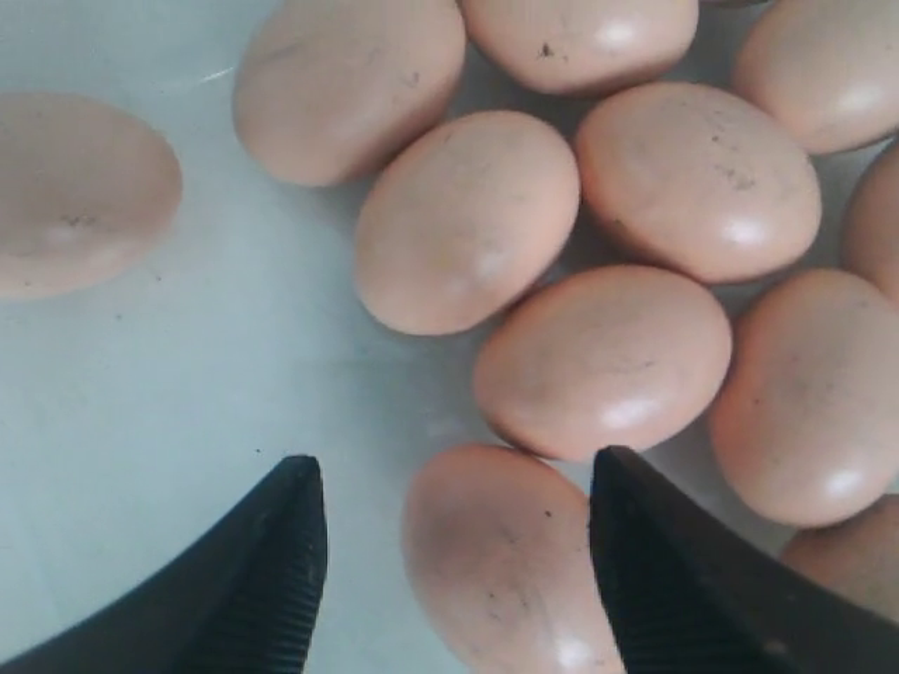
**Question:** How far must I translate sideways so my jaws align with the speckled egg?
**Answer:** Around 5.1 cm to the right.

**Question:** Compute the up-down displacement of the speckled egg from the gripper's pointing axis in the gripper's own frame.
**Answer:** Jog 4.8 cm up.

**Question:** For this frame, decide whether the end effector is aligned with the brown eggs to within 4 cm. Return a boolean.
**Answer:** true

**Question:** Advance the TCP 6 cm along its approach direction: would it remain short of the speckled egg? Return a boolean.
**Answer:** false

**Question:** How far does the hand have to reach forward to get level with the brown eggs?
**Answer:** 0.6 cm ahead.

